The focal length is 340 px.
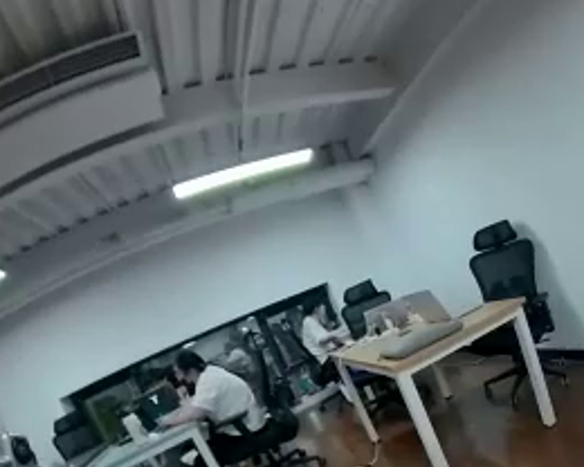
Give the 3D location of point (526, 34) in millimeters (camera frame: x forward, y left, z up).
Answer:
(1573, -1163, 1222)

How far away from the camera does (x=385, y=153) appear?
3358mm

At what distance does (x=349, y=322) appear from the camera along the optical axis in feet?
8.826

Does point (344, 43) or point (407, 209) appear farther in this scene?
point (407, 209)

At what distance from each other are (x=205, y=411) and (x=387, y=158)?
269.1cm

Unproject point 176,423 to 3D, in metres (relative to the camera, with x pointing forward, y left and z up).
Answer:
(1.896, 0.752, -1.046)

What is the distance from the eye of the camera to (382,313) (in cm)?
186.2

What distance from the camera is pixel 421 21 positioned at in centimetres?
224.9

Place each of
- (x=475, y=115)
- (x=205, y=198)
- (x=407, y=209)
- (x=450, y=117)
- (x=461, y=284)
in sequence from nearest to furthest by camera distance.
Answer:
1. (x=475, y=115)
2. (x=450, y=117)
3. (x=461, y=284)
4. (x=407, y=209)
5. (x=205, y=198)

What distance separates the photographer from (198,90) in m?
2.499

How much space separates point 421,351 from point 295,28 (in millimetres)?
2156

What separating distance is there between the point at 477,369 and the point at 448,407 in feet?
2.006

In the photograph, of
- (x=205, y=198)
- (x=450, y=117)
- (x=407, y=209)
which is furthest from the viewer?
(x=205, y=198)

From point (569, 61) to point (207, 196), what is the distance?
3225 mm

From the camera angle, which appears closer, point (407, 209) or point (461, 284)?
point (461, 284)

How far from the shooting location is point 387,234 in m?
3.745

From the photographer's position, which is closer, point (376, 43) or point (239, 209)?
point (376, 43)

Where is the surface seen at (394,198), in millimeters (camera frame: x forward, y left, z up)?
(3424, -1000, 380)

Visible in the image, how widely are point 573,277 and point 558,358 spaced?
658 millimetres

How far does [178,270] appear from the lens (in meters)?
3.859

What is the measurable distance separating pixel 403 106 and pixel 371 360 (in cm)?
233.1

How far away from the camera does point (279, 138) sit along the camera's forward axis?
3.579 metres

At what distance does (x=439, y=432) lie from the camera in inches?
64.83
